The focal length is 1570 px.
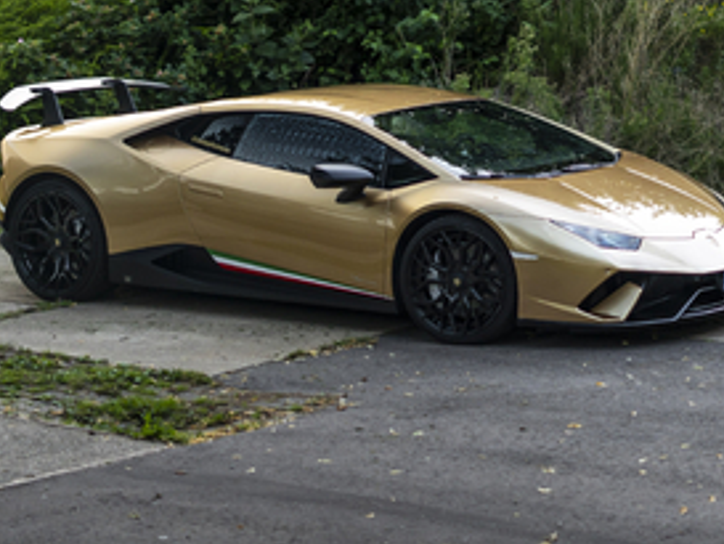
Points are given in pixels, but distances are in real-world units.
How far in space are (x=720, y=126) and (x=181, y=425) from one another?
6782mm

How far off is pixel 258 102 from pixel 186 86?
4.28 m

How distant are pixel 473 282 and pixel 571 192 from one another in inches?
29.9

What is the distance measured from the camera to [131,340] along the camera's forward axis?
878 centimetres

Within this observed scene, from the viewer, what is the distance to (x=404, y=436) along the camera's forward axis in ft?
22.0

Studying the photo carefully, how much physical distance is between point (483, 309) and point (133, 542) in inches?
135

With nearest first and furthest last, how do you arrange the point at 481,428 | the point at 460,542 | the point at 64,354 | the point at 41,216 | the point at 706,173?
the point at 460,542 → the point at 481,428 → the point at 64,354 → the point at 41,216 → the point at 706,173

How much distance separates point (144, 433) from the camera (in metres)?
6.88

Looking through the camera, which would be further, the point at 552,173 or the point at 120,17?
the point at 120,17

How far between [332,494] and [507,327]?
2690 millimetres

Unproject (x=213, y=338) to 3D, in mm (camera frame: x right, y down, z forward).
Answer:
(-823, 367, 8830)

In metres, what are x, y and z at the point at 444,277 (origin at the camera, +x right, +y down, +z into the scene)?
(0.45, 0.03, 8.58)

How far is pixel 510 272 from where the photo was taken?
832 centimetres

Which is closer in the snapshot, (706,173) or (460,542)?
(460,542)

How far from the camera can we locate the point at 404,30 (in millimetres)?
14029

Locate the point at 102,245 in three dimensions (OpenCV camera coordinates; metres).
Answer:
(-1.59, -0.17, 9.73)

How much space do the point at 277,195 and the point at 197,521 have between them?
11.9 ft

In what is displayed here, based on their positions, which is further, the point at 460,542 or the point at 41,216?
the point at 41,216

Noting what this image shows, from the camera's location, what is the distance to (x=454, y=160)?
29.3 ft

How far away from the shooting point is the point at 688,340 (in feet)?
27.7

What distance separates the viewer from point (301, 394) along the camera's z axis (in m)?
7.57

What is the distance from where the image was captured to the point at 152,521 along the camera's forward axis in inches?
224

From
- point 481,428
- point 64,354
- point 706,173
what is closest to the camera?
point 481,428
